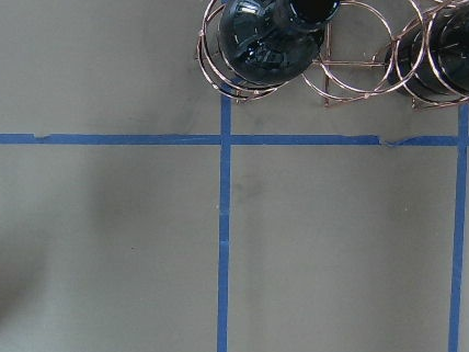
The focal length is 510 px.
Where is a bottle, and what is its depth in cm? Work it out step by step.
Position in the image: (281, 47)
Edge pixels: (228, 2), (322, 42)
Size in the image = √((322 − 228)² + (42 − 2)²) = 102 px
True size ≈ 6.9 cm
Distance = focal length × true size ÷ size in the image = 510 × 6.9 ÷ 102 = 34.5 cm
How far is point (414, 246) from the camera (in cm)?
51.5
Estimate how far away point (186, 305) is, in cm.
51.6
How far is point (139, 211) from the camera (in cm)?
50.9
